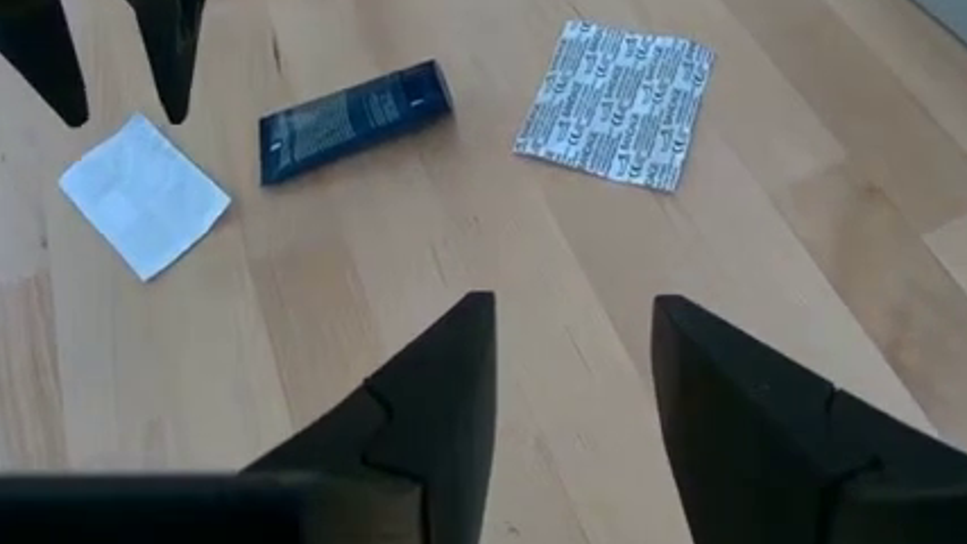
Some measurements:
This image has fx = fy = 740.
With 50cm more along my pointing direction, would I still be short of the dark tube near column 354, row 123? No
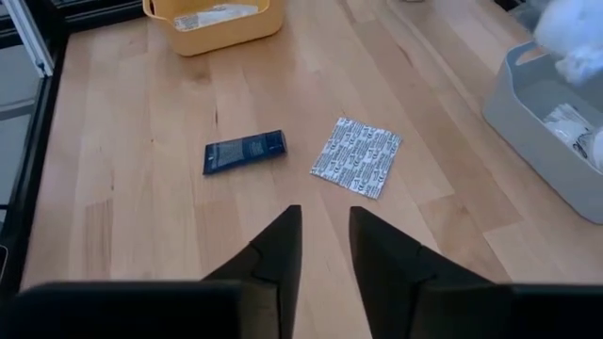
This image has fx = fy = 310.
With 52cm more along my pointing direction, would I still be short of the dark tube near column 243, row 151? No
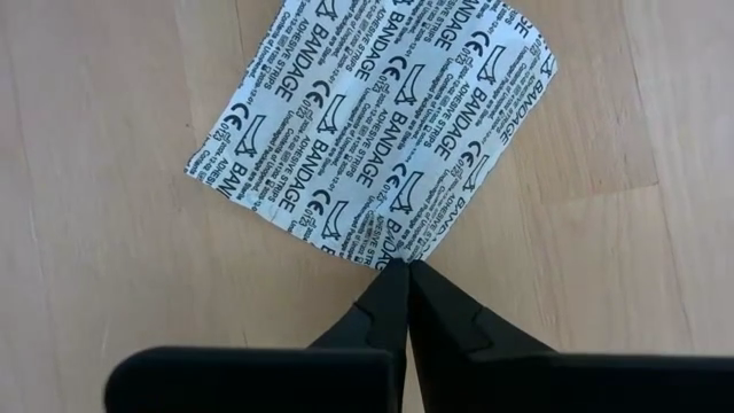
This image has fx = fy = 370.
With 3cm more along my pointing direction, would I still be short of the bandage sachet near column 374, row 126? No
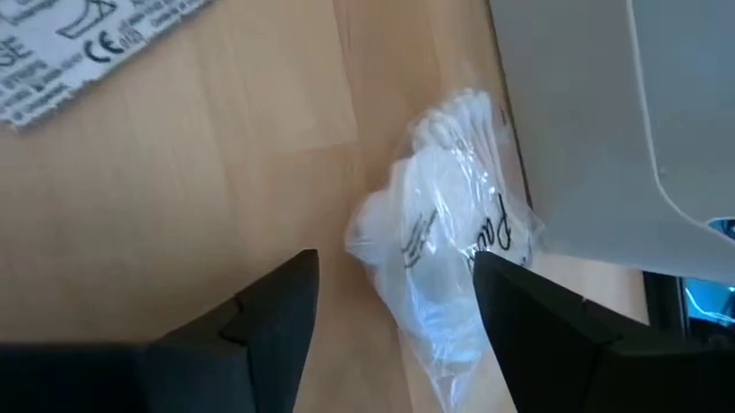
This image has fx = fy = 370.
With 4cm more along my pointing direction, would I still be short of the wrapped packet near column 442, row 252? No
